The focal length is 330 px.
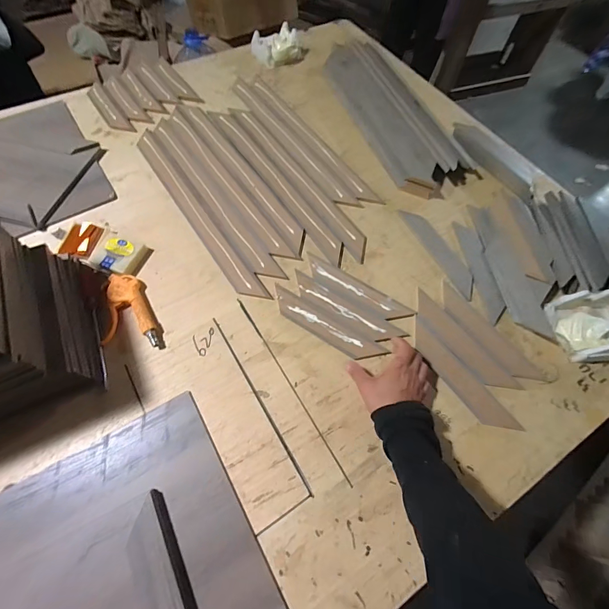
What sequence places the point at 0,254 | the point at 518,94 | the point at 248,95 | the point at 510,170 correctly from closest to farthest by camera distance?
the point at 0,254, the point at 510,170, the point at 248,95, the point at 518,94

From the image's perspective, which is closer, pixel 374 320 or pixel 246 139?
pixel 374 320

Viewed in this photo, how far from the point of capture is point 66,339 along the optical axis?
18.68 inches

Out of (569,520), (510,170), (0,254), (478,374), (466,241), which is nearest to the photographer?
(0,254)

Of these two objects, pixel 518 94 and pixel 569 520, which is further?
pixel 518 94

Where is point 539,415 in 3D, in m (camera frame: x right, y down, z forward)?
(0.366, 0.173, 0.512)

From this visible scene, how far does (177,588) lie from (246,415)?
207mm

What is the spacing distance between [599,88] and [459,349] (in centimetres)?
253.6

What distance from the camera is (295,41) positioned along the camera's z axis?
2.905ft

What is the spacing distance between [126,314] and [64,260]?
0.145 metres

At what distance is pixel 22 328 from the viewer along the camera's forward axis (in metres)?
0.409

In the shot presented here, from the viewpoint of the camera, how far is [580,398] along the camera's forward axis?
51.7 centimetres

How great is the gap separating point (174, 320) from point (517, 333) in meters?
0.585

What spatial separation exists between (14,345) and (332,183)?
1.936 feet

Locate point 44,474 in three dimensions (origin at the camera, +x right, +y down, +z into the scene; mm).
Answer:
(-348, 228, 440)

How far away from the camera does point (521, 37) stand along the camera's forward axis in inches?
78.96

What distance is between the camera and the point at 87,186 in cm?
67.2

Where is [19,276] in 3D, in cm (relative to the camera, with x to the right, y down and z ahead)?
(-39.5, -4.0, 45.5)

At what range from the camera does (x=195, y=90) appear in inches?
32.39

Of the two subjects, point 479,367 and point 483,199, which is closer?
point 479,367

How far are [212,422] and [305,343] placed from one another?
0.607ft

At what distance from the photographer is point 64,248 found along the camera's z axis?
23.06 inches

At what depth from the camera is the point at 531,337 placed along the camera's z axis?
0.559 metres
